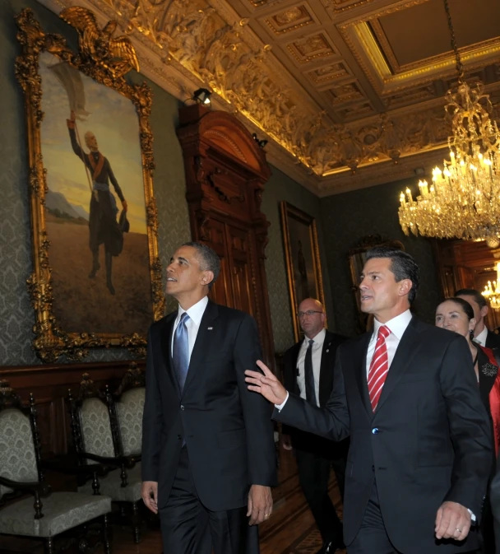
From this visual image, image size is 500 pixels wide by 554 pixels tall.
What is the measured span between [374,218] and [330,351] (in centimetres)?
769

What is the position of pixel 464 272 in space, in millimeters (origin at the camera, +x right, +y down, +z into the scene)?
(5691, -109, 15367)

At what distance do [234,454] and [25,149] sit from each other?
3.34m

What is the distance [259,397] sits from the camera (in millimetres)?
2520

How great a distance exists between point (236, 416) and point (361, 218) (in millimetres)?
9638

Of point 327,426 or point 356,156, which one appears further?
point 356,156

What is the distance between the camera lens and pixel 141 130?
6141mm

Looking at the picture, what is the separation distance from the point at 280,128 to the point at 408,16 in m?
2.74

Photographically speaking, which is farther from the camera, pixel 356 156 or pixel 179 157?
pixel 356 156

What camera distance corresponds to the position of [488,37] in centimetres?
895

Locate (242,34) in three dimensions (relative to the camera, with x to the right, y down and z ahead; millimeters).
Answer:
(-107, -3317, 7910)

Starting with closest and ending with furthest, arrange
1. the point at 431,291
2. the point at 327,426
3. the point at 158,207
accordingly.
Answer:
the point at 327,426
the point at 158,207
the point at 431,291

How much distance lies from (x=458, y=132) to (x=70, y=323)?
5.16 m

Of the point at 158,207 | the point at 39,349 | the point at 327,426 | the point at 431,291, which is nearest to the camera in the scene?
the point at 327,426

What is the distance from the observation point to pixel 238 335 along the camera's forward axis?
2.61m

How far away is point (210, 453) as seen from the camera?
246 cm

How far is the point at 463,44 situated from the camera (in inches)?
359

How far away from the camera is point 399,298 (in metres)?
2.39

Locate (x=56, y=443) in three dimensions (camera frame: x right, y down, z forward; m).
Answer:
(-1.52, 1.30, 4.53)

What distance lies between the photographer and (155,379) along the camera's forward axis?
272 cm

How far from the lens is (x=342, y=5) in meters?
7.65

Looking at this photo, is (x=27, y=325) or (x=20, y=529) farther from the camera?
(x=27, y=325)

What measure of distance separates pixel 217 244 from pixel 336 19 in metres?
3.50
